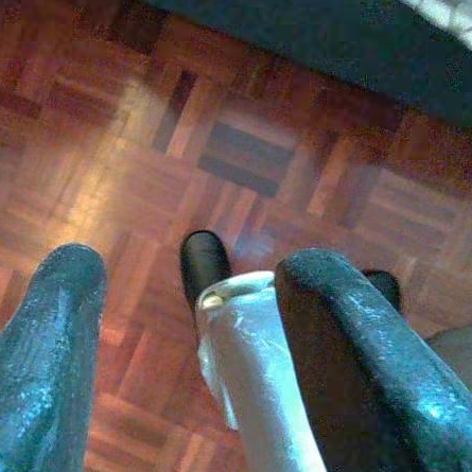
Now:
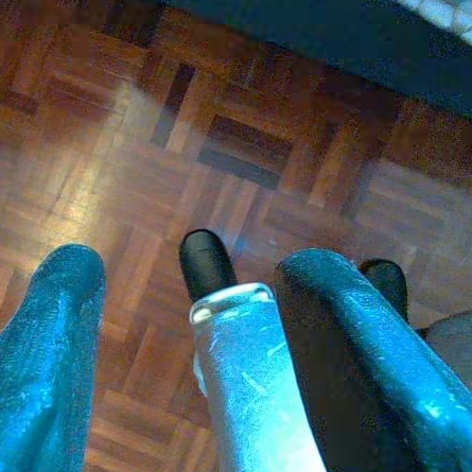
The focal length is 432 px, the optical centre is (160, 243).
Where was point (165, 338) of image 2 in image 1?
[161, 343]
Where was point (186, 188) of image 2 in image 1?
[185, 194]
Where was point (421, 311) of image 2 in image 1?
[420, 322]
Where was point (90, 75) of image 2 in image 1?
[93, 81]
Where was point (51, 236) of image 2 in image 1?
[51, 238]
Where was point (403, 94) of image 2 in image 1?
[405, 105]
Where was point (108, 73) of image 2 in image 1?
[112, 79]
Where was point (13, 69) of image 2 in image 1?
[17, 73]
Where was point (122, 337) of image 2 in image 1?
[118, 342]
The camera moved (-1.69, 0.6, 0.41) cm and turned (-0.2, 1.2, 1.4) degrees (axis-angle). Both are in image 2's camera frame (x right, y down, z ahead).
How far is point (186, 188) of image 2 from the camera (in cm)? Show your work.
Same point in image 1: (185, 194)
Lens distortion: small
Without the rotation = (185, 194) rotated by (0.2, -1.2, -1.4) degrees = (175, 192)
Shift in x = 175 - 186 = -11 px
Pixels from centre = 175 - 160 = 15 px
Depth = (focal length * move right - pixels from centre * move ahead) / shift = (432 * (-1.69) - 15 * 0.41) / (-11) = (-730.08 - 6.15) / (-11) = -736.23 / (-11) = 66.9 cm
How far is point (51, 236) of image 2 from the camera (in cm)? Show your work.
Same point in image 1: (51, 238)
Lens distortion: small
Without the rotation = (51, 238) rotated by (0.2, -1.2, -1.4) degrees = (41, 239)
Shift in x = 41 - 51 = -10 px
Pixels from centre = 41 - 160 = -119 px
Depth = (focal length * move right - pixels from centre * move ahead) / shift = (432 * (-1.69) - (-119) * 0.41) / (-10) = (-730.08 - (-48.79)) / (-10) = -681.29 / (-10) = 68.1 cm
